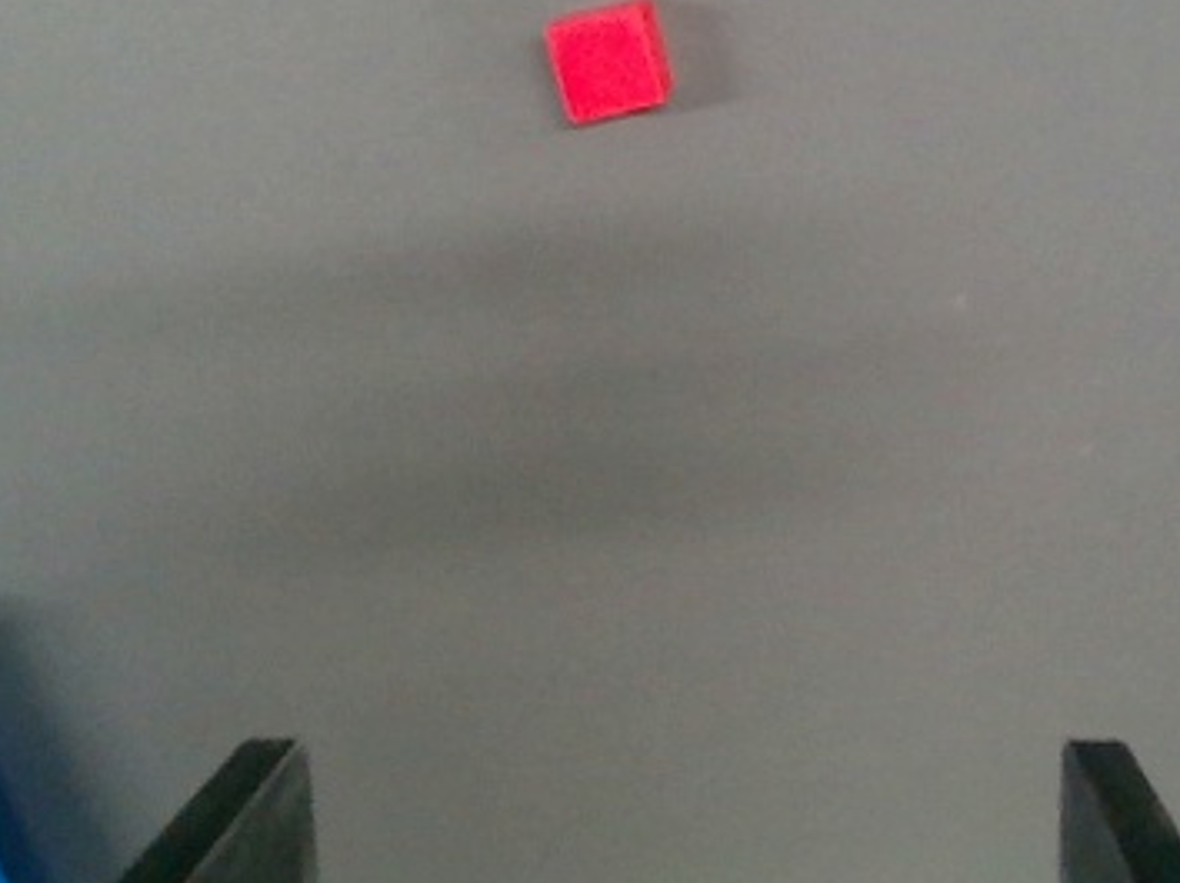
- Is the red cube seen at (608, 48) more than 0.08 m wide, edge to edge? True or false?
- false
